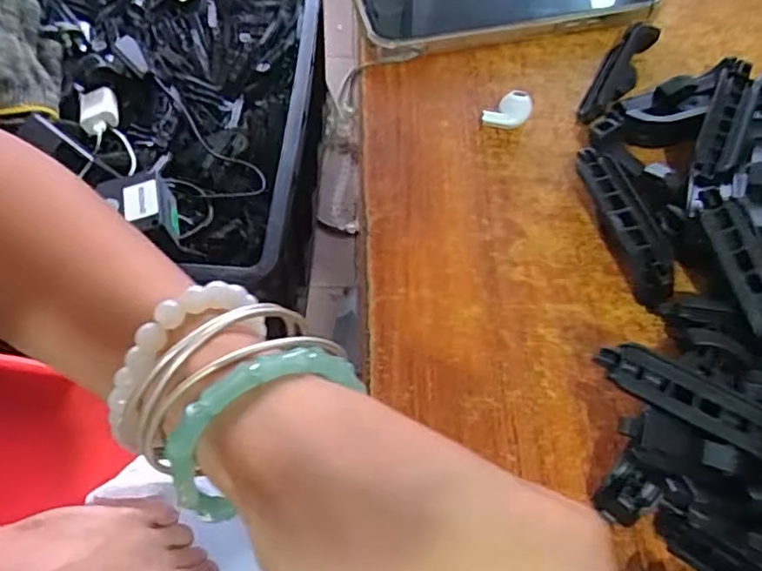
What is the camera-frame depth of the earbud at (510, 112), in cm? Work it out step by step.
Opposite edges: (483, 125), (528, 93)
Real size parallel to the image plane ~ 2.7 cm
Apparent size = sqrt((528 - 483)**2 + (125 - 93)**2) = 55 px
Focal length ~ 620 px
Distance from the camera = focal length * real size / apparent size = 620 * 2.7 / 55 = 30.4 cm
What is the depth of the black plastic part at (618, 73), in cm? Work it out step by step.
Opposite edges: (642, 22), (587, 124)
Real size parallel to the image plane ~ 6.0 cm
Apparent size = sqrt((642 - 587)**2 + (124 - 22)**2) = 116 px
Distance from the camera = focal length * real size / apparent size = 620 * 6.0 / 116 = 32.1 cm
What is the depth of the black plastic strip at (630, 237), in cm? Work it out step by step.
Opposite edges: (588, 146), (666, 300)
Real size parallel to the image plane ~ 7.7 cm
Apparent size = sqrt((666 - 588)**2 + (300 - 146)**2) = 173 px
Distance from the camera = focal length * real size / apparent size = 620 * 7.7 / 173 = 27.6 cm
